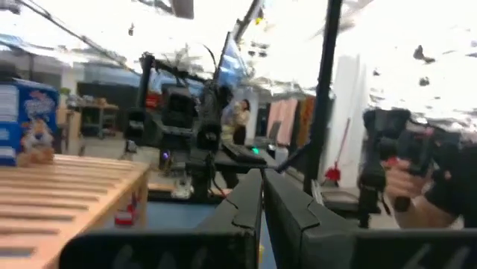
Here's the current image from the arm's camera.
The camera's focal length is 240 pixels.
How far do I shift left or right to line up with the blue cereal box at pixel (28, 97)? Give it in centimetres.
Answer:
Left 33.1 centimetres
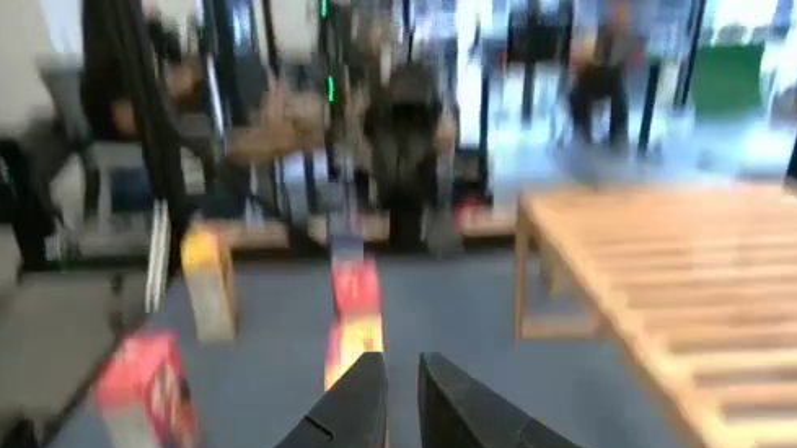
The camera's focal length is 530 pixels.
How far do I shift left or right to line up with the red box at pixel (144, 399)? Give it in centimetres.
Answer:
Left 16.8 centimetres
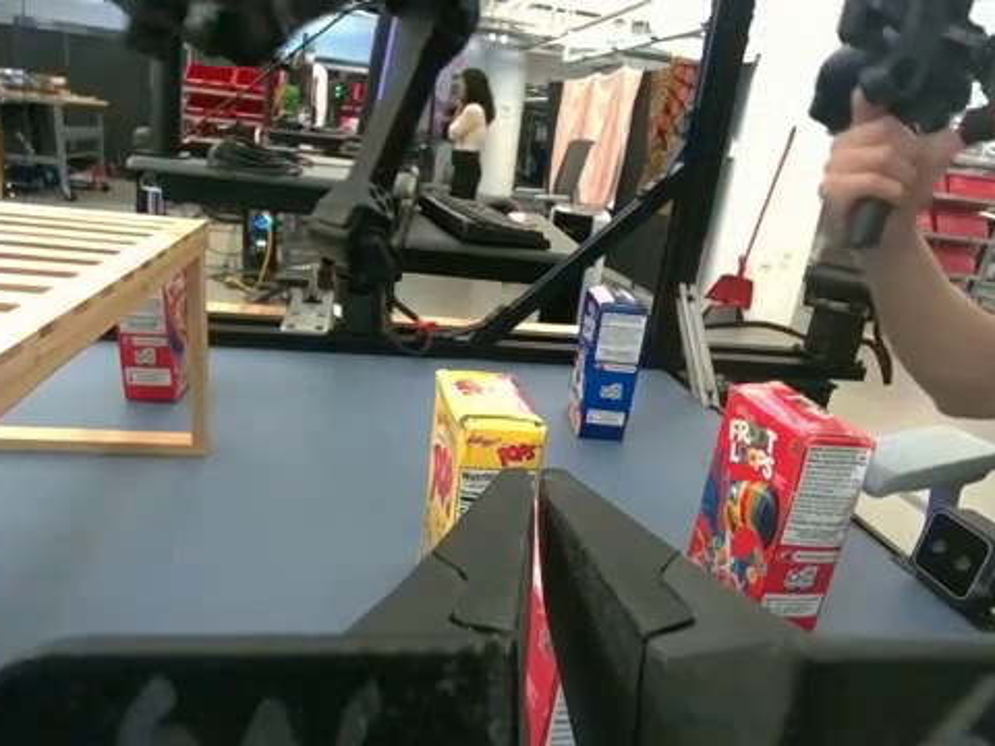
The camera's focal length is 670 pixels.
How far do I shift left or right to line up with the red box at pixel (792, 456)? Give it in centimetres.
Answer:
Right 15.2 centimetres
